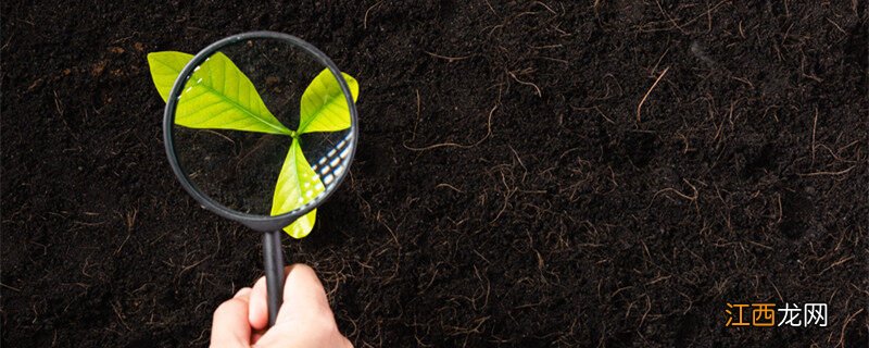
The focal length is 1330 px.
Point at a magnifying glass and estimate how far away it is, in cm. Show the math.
Pixel: (263, 136)
Edges: (252, 32), (274, 321)
Apparent size = sqrt((274 - 252)^2 + (321 - 32)^2) = 290 px
True size: about 12.7 cm
Distance from the camera = focal length * true size / apparent size = 1330 * 12.7 / 290 = 58.2 cm
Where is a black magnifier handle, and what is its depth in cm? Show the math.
Pixel: (273, 273)
Edges: (273, 231), (274, 324)
Apparent size = sqrt((274 - 273)^2 + (324 - 231)^2) = 93 px
True size: about 3.9 cm
Distance from the camera = focal length * true size / apparent size = 1330 * 3.9 / 93 = 55.8 cm
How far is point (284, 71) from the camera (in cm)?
58.5
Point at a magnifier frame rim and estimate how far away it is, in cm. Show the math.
Pixel: (213, 203)
Edges: (241, 221), (265, 32)
Apparent size = sqrt((265 - 241)^2 + (221 - 32)^2) = 191 px
True size: about 8.0 cm
Distance from the camera = focal length * true size / apparent size = 1330 * 8.0 / 191 = 55.7 cm
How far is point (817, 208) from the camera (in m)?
0.71
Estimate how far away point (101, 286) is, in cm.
69.2
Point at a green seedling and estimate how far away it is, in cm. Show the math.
Pixel: (252, 114)
Edges: (150, 53), (322, 184)
Apparent size = sqrt((322 - 150)^2 + (184 - 53)^2) = 216 px
True size: about 9.5 cm
Distance from the camera = focal length * true size / apparent size = 1330 * 9.5 / 216 = 58.5 cm
